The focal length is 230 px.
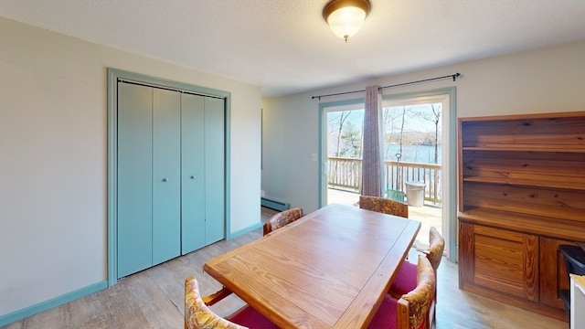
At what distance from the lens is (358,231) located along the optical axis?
1625 millimetres

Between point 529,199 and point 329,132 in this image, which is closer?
point 529,199

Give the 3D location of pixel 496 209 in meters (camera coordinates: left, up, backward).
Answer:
(-2.01, -0.45, -2.23)

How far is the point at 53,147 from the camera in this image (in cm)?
187

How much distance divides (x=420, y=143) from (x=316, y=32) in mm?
2109

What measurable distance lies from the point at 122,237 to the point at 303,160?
2.73 metres

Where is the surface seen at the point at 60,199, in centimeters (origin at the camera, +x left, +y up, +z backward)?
(196, -30, -192)

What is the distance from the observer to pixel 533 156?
6.98 ft

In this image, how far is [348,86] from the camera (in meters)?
3.42

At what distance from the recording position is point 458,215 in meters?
2.14

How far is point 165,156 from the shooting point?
2.54 m

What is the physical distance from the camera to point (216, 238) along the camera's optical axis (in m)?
3.09

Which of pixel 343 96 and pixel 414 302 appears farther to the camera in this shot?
pixel 343 96

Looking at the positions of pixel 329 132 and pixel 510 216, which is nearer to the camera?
pixel 510 216

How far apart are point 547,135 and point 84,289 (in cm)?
439

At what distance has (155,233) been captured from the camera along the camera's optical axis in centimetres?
250

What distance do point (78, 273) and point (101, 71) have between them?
5.99ft

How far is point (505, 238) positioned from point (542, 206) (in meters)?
0.60

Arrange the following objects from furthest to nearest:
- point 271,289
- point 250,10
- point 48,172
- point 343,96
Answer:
point 343,96 > point 48,172 > point 250,10 > point 271,289

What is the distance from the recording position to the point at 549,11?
5.06 feet

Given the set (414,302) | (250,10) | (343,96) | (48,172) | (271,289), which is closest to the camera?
(414,302)

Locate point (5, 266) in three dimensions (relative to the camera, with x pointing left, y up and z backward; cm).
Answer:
(215, -77, -170)

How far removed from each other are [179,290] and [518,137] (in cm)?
353
